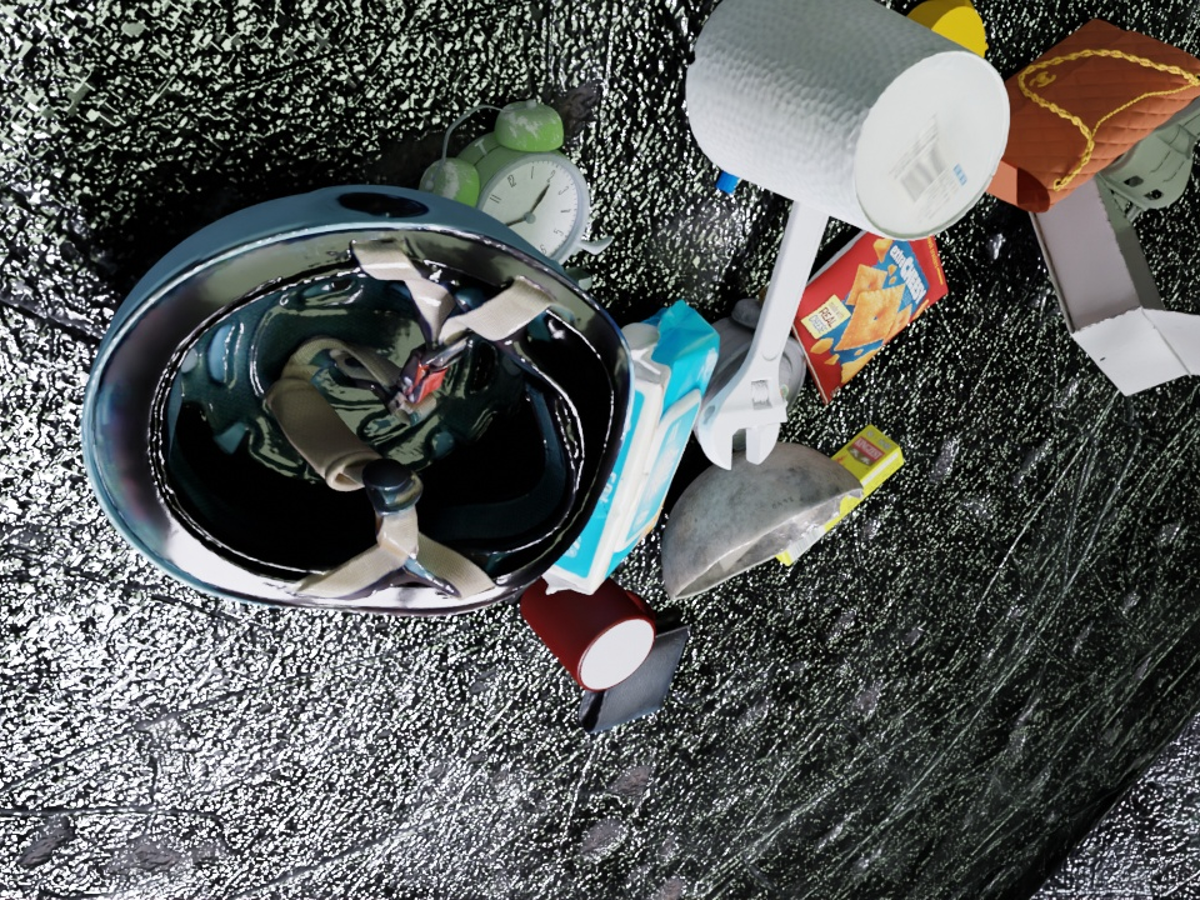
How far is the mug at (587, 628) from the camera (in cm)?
90.0
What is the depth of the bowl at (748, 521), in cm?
91.9
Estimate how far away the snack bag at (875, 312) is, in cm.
91.2
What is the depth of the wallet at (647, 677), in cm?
102.5
